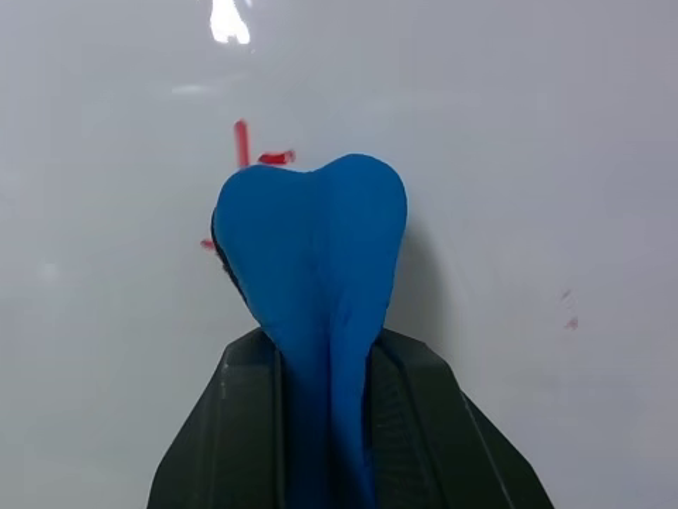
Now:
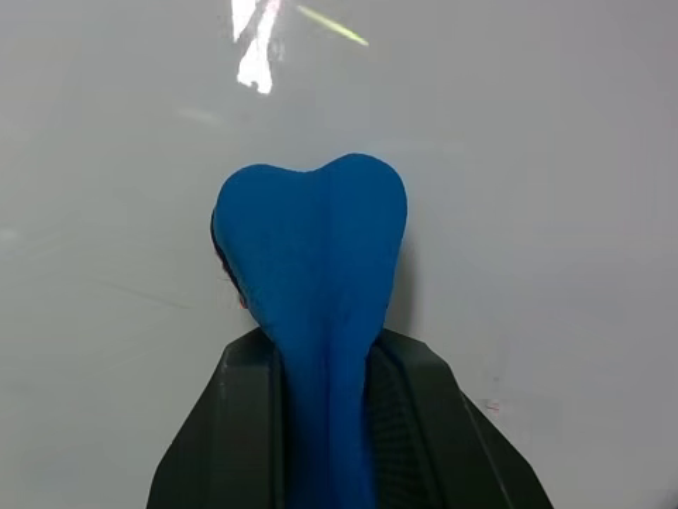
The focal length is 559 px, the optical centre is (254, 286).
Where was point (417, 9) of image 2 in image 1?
out of view
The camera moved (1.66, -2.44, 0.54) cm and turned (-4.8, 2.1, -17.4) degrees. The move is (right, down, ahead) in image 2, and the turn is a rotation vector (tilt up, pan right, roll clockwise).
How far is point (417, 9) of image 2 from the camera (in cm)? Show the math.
Match in image 1: out of view, so can't triangulate
Depth by eye ≈ 11.8 cm
